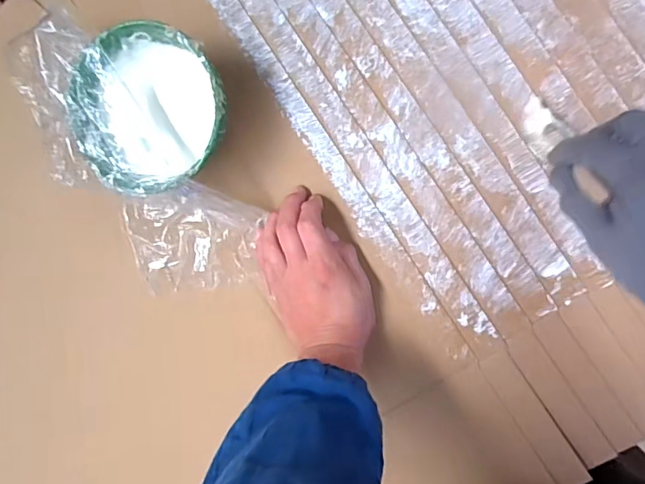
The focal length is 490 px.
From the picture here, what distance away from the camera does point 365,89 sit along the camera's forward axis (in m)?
0.426

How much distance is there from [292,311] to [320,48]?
0.762 feet

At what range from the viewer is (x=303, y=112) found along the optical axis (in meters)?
0.434

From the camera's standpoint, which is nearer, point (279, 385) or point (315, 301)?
point (279, 385)

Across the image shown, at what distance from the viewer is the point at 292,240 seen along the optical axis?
0.410 metres

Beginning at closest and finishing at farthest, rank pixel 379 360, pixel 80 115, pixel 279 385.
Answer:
pixel 279 385, pixel 80 115, pixel 379 360

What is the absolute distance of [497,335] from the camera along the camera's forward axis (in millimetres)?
424

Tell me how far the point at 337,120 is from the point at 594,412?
338 millimetres

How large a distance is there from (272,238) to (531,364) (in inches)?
9.81

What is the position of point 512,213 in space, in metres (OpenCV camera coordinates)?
(0.161, -0.024, 0.415)

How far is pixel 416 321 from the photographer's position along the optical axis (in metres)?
0.435

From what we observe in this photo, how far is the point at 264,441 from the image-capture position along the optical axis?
30.8 cm

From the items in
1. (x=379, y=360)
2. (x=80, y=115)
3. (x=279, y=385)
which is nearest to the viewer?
(x=279, y=385)

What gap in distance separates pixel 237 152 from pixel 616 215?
12.27 inches

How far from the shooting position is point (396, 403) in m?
0.460

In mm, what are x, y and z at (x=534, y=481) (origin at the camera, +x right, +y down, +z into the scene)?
(187, 211, 431)

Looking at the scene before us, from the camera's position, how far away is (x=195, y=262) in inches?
18.39

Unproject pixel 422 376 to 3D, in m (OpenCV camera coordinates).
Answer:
(0.091, 0.123, 0.444)

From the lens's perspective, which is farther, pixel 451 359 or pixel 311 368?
pixel 451 359

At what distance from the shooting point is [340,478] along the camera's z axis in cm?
29.0

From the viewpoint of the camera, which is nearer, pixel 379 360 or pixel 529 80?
pixel 529 80

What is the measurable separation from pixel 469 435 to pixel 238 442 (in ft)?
0.738

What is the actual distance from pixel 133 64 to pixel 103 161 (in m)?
0.086
